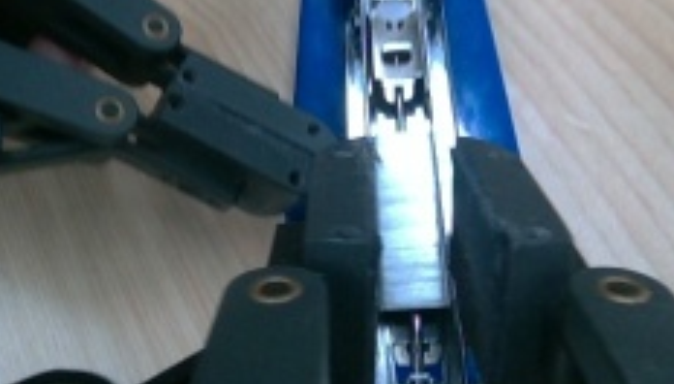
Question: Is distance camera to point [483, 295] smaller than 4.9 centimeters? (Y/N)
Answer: N.

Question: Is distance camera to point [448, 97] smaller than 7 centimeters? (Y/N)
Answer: N.

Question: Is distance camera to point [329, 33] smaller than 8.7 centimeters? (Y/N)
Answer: N.

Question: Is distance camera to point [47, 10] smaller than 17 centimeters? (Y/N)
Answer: Y.

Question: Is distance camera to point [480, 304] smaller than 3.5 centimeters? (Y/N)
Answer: N.

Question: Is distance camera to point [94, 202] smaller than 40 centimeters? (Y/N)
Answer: Y.

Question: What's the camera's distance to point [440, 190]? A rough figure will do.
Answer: 10 centimeters.

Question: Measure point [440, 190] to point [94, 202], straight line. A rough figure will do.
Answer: 10 centimeters.

